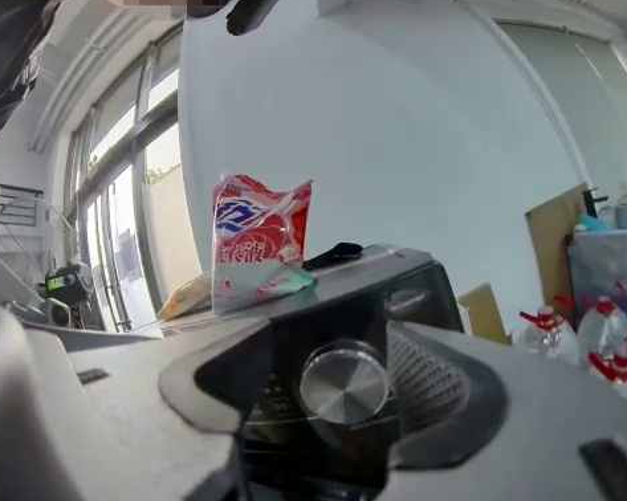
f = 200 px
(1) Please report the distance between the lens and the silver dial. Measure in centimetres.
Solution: Approximately 13.4cm.
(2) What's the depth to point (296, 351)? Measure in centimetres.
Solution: Approximately 15.7cm.
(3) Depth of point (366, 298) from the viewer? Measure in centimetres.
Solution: Approximately 15.3cm.
